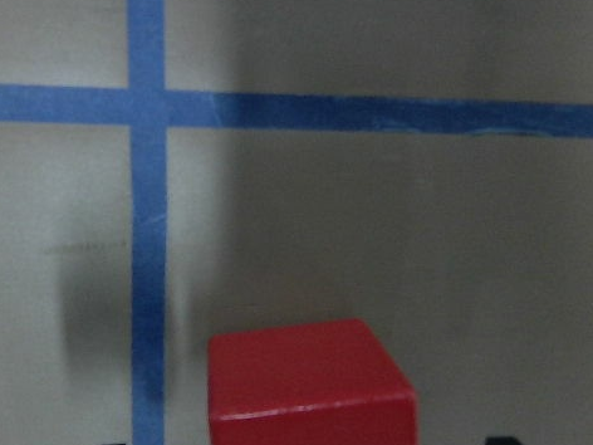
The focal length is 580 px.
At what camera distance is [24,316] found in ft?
0.575

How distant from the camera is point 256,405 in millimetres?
140

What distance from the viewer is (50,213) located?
6.73 inches

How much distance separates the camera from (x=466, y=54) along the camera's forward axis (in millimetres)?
181

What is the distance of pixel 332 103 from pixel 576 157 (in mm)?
80

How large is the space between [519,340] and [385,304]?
0.160 ft

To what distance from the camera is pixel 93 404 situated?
0.602 feet

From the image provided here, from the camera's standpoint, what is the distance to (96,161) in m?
0.170

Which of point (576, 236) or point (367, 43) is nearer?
point (367, 43)

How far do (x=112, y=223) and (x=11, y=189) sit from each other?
0.031 m

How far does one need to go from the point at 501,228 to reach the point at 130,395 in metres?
0.132

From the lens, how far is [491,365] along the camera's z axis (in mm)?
201

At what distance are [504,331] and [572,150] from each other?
0.204 feet

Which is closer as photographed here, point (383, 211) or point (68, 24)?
point (68, 24)

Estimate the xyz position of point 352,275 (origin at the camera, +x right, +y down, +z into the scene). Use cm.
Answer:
(1.8, 1.7, 18.9)

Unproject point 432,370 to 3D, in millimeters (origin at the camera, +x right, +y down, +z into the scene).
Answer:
(46, 50, 199)

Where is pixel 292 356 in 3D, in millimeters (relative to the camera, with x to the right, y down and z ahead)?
(-1, 38, 164)

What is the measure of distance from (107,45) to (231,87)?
37 millimetres

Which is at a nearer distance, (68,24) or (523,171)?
(68,24)

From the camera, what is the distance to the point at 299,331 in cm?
18.1

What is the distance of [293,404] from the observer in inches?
5.50
